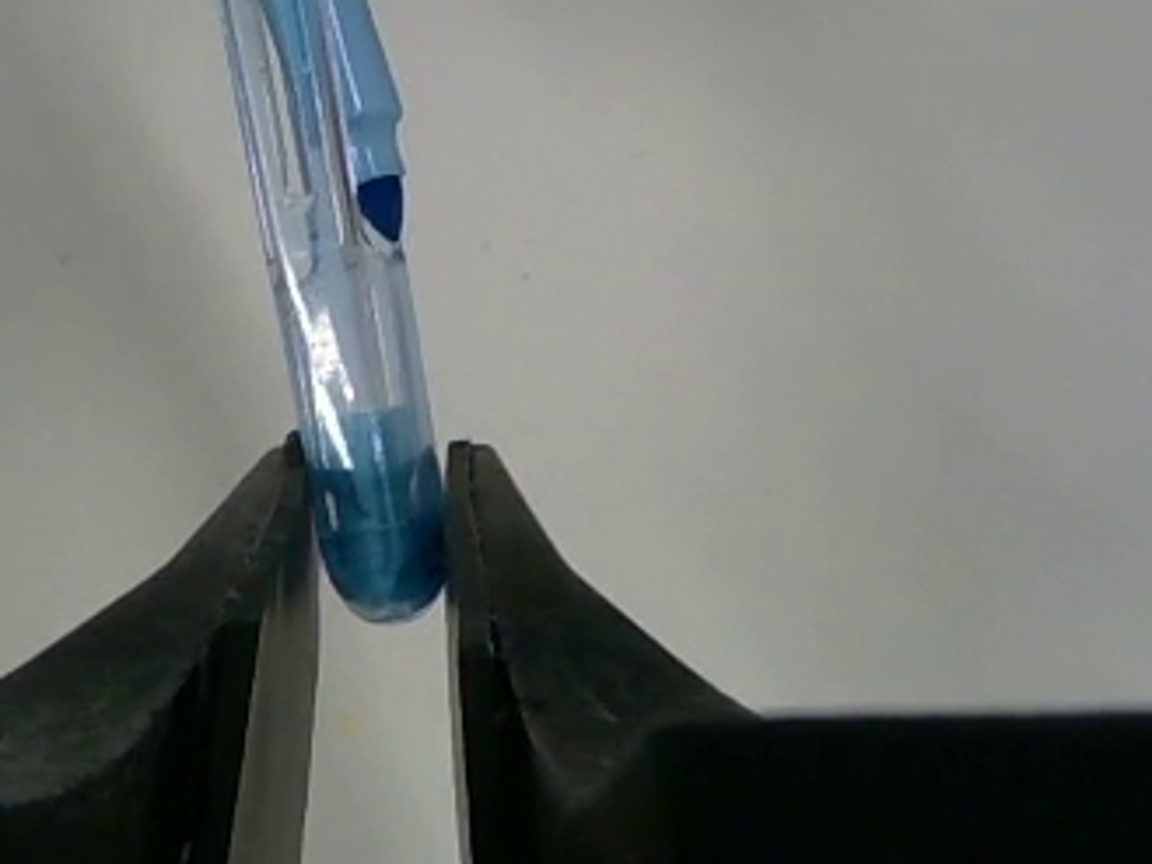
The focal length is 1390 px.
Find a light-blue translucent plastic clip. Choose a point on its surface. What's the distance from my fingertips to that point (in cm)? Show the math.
Where the fingertips would meet: pixel (386, 477), depth ≈ 14.9 cm
Light-blue translucent plastic clip: pixel (313, 85), depth ≈ 13.5 cm
Ahead = object depth - fingertip depth = 13.5 - 14.9 = -1.4 cm
Right of the fingertips ≈ -0.7 cm
Down from the fingertips ≈ -4.0 cm
Distance = √(ahead² + right² + down²) = √((-1.4)² + (-0.7)² + (-4.0)²) = 4.3 cm
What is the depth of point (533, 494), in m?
0.344
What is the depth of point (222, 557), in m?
0.108
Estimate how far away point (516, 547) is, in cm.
11.0
